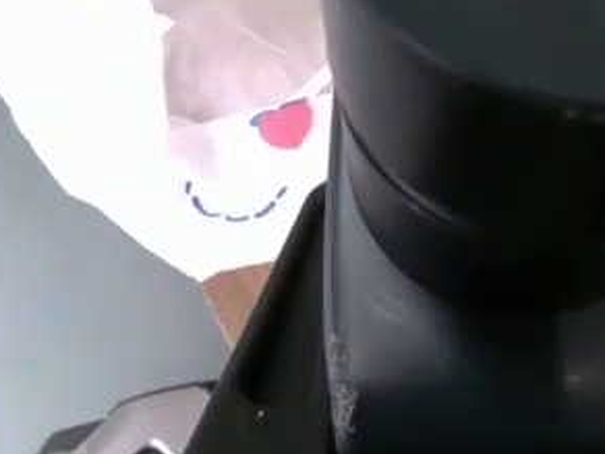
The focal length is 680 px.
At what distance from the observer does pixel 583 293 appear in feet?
0.209

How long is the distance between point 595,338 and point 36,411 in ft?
4.155

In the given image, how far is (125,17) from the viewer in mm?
272

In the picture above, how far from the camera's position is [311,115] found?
1.050ft

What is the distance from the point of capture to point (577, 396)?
6.6 cm

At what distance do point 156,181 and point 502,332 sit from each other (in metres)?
0.198

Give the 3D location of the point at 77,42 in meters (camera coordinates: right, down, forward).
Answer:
(-0.085, -0.071, 0.276)

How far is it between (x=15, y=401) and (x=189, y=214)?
1.126 metres

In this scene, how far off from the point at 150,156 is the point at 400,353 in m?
0.204

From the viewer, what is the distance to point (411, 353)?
69 millimetres

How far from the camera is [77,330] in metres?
1.217

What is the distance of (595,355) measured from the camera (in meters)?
0.066

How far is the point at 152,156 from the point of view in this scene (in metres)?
0.259

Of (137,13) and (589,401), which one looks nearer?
(589,401)

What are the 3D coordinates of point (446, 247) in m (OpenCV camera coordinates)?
(0.013, 0.002, 0.060)

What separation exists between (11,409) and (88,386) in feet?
0.540

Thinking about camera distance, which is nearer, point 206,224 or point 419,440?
point 419,440

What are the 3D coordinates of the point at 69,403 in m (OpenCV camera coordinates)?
(-0.377, 0.291, 1.176)

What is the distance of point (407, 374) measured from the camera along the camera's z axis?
69mm

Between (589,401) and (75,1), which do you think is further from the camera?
(75,1)
